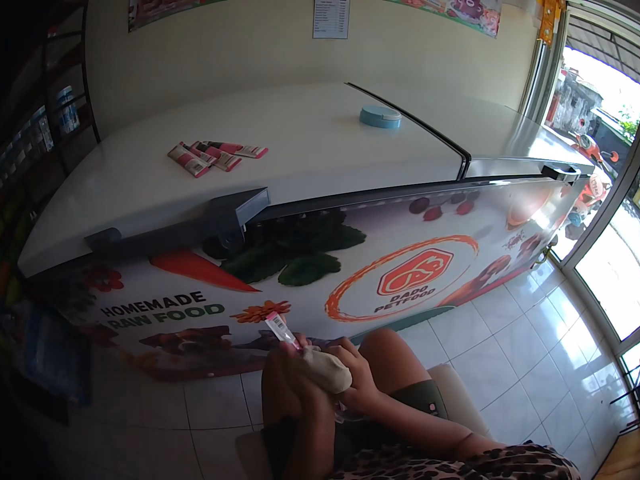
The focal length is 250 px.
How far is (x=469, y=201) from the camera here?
0.478 metres

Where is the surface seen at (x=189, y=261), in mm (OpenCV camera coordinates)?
(-234, 37, 391)

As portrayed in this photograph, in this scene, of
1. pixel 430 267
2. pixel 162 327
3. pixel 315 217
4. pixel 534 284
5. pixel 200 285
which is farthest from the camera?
pixel 534 284

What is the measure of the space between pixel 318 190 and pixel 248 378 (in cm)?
92.9

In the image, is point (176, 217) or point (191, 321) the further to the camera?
point (191, 321)

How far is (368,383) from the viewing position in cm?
29.9

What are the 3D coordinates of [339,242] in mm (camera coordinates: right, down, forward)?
(37, 4, 459)

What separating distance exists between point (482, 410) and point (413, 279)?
0.716 metres

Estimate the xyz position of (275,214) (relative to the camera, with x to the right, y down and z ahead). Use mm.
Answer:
(-69, -38, 370)

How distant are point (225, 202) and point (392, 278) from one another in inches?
17.68

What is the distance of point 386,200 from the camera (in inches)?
16.22

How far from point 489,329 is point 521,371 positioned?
30.9 cm

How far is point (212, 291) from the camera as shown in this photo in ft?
1.519

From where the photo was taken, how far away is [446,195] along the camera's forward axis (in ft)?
1.456

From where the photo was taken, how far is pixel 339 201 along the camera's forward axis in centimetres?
38.9

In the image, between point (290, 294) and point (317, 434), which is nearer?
point (317, 434)

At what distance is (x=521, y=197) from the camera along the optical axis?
53.9cm

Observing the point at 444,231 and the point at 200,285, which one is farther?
the point at 444,231

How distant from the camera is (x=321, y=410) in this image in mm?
281

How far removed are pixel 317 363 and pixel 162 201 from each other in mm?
314

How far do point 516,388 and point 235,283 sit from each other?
123.8 cm

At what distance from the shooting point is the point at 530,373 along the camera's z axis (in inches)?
29.18

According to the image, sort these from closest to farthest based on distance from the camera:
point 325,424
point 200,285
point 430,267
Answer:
point 325,424
point 200,285
point 430,267
